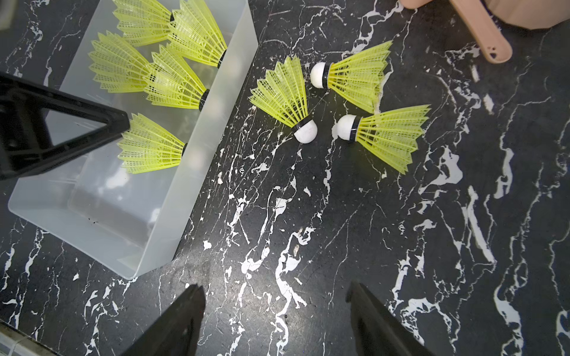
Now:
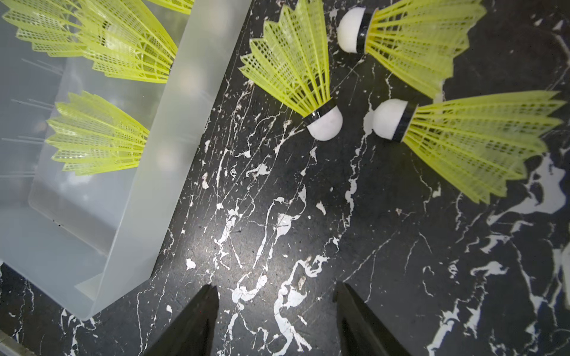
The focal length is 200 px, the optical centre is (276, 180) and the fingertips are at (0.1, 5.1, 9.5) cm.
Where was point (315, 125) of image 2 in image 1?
[299, 131]
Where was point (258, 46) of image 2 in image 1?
[262, 83]
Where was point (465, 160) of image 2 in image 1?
[389, 145]
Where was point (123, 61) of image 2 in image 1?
[170, 93]
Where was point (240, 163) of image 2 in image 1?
[247, 164]
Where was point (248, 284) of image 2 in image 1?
[254, 256]
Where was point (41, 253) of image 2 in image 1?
[87, 238]
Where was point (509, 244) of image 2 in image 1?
[434, 206]
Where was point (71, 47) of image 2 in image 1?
[127, 86]
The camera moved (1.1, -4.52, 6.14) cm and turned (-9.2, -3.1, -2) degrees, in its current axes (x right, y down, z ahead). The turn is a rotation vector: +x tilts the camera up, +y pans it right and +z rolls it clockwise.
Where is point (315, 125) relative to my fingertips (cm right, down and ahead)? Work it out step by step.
Match in image 1: (299, 131)
Lens distortion: small
Without the rotation = (299, 131) rotated by (9.2, 3.1, 2) degrees = (314, 96)
Disparity in y = 96 − 125 = -29 px
Pixels from centre = 96 − 180 = -84 px
Depth = (focal length × move down − pixels from centre × move ahead) ÷ disparity = (200 × (-4.52) − (-84) × 6.14) ÷ (-29) = (-904 − (-515.76)) ÷ (-29) = -388.24 ÷ (-29) = 13.4 cm
Right of the camera ≈ 2.6 cm
Down from the camera ≈ -3.5 cm
Offset = (right, down, depth) − fingertips = (2.6, -3.5, 13.4) − (0.1, 5.1, 9.5) = (2.5, -8.6, 3.9) cm
Would the fingertips close on that exact spot? no
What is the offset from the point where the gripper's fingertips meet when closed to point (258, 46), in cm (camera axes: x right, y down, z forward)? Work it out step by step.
Match in image 1: (262, 83)
Lens distortion: small
Without the rotation = (262, 83) rotated by (9.2, 3.1, 2) degrees = (276, 40)
Disparity in x = 276 − 258 = 18 px
Pixels from centre = 276 − 276 = 0 px
Depth = (focal length × move right − pixels from centre × move ahead) ÷ disparity = (200 × 1.1 − 0 × 6.14) ÷ 18 = (220 − 0) ÷ 18 = 220 ÷ 18 = 12.2 cm
Right of the camera ≈ -1.1 cm
Down from the camera ≈ -7.6 cm
Offset = (right, down, depth) − fingertips = (-1.1, -7.6, 12.2) − (0.1, 5.1, 9.5) = (-1.2, -12.7, 2.7) cm
Would the fingertips close on that exact spot? no
